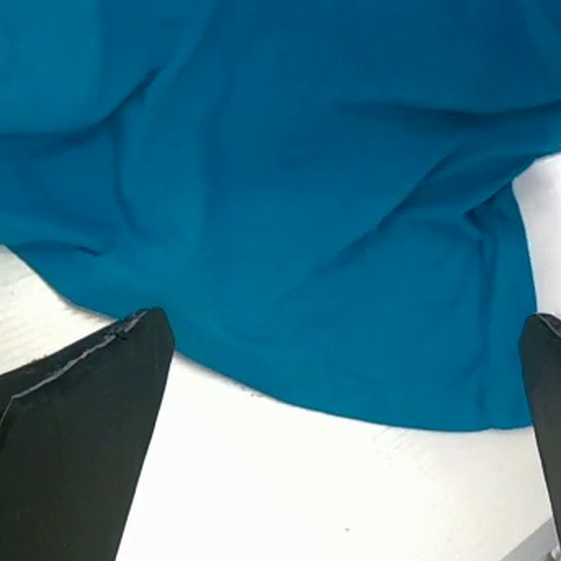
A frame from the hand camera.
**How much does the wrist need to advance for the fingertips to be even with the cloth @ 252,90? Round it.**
About 8 in.

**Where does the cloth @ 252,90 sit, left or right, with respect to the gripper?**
Left.

